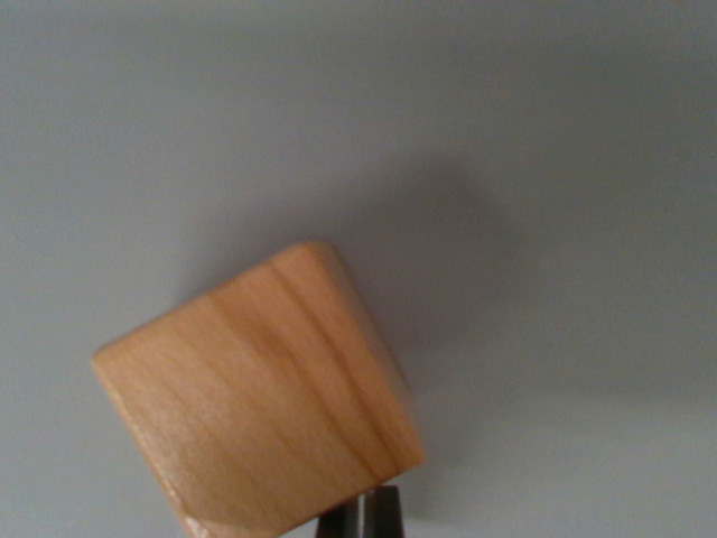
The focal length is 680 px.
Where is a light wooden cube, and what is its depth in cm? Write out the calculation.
Pixel: (260, 400)
Edge pixels: (206, 294), (321, 511)
Size in pixels = sqrt((321 - 206)**2 + (511 - 294)**2) = 246 px
Actual size ~ 4.3 cm
Depth = focal length * actual size / size in pixels = 680 * 4.3 / 246 = 11.9 cm
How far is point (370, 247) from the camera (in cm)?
15.4
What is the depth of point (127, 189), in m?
0.15
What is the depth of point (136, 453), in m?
0.16
